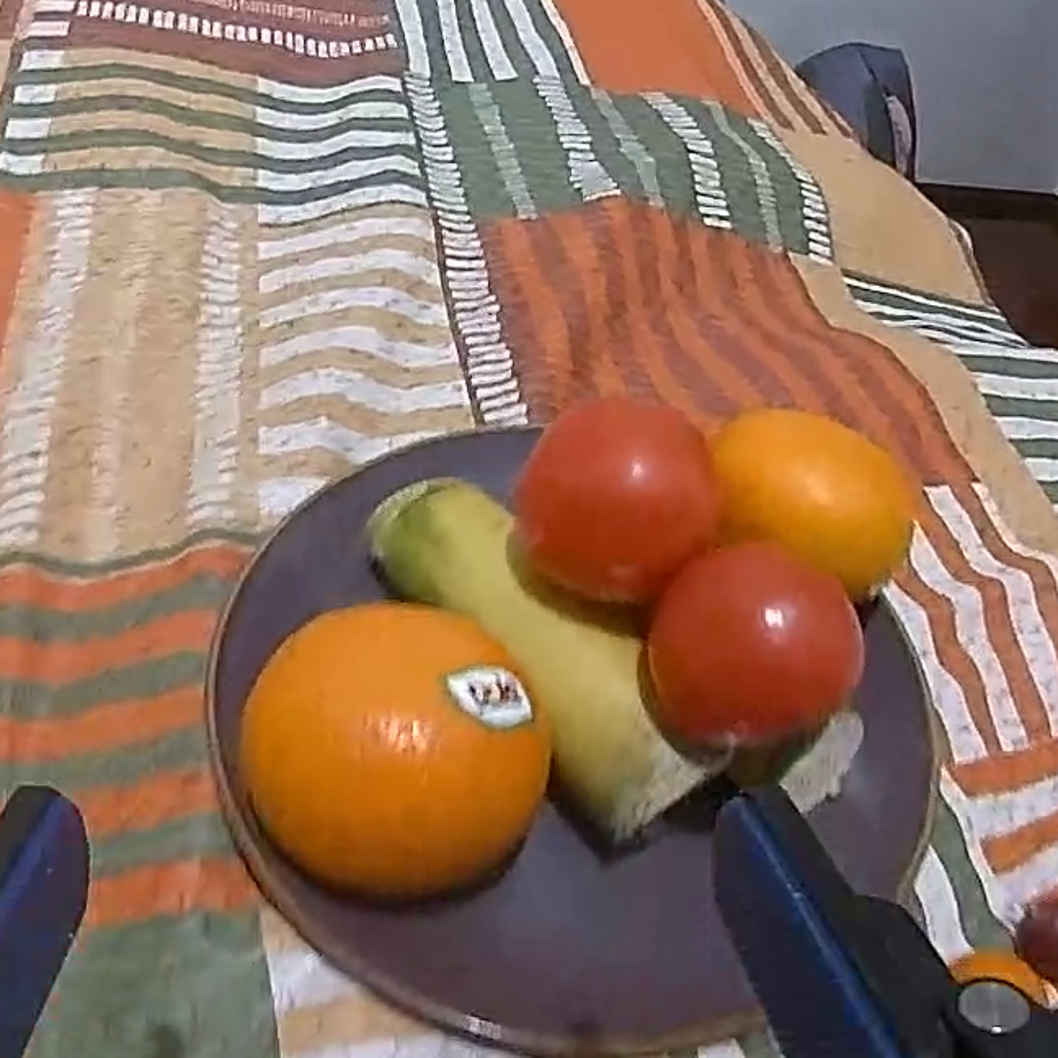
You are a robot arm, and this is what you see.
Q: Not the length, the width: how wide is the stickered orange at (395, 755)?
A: 6.2 centimeters
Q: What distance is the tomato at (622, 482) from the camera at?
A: 21.8 centimeters
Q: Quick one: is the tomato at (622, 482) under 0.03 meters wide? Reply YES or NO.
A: NO
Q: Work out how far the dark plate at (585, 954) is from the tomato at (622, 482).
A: 10.7 centimeters
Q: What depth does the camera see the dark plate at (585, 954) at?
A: 21.1 centimeters
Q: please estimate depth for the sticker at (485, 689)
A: 20.2 centimeters
